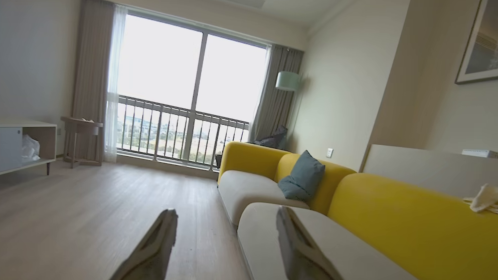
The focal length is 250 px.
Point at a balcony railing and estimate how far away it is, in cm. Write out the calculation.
Pixel: (155, 123)
Opposite edges: (169, 158), (180, 107)
Size in the image = sqrt((180 - 169)^2 + (158 - 107)^2) = 52 px
True size: about 77.7 cm
Distance from the camera = focal length * true size / size in the image = 250 * 77.7 / 52 = 373.6 cm
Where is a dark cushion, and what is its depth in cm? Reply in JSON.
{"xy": [299, 184], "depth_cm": 178.4}
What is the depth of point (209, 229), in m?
1.881
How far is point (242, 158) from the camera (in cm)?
274.7
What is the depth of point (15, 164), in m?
1.849
